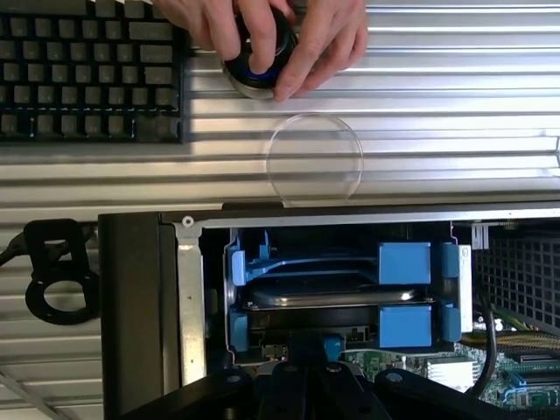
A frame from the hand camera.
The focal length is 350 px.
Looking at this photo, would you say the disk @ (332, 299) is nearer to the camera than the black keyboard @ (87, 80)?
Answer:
Yes.
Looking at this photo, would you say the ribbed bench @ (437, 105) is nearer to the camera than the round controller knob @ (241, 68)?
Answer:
No.
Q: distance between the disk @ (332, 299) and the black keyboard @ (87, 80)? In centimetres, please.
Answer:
26.9 cm.
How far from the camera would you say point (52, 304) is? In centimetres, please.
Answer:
31.7 cm.
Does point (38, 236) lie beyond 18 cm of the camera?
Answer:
Yes.
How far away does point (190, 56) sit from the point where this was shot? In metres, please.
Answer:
0.326 m.
